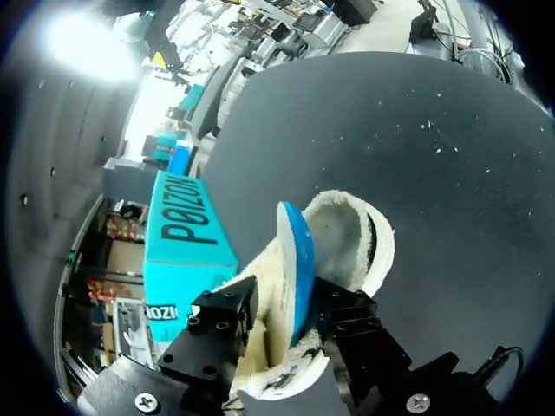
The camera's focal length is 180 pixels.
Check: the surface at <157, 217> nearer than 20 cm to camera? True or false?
False.

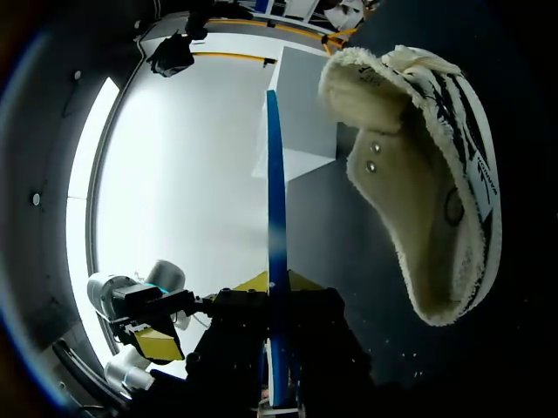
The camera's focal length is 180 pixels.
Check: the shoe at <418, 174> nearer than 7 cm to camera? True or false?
False.

